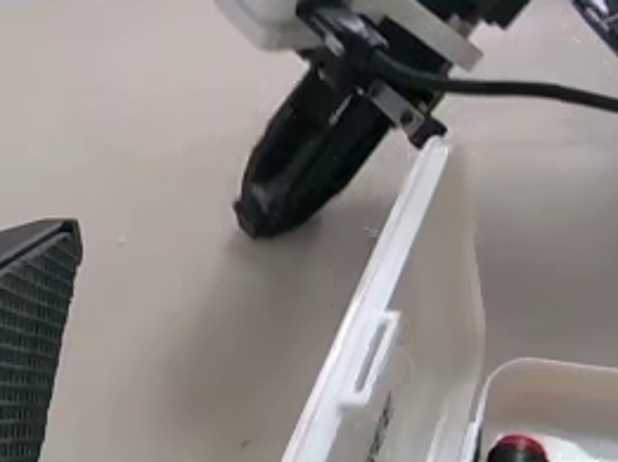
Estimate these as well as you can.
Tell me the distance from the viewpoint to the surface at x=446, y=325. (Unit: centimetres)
26.2 cm

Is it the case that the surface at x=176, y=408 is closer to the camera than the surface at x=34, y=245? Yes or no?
No

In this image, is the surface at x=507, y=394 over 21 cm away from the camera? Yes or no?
Yes

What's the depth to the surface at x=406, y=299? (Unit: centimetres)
21.5 cm

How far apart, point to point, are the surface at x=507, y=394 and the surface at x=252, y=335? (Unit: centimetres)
10.1 cm

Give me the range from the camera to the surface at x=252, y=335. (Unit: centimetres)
35.3 cm

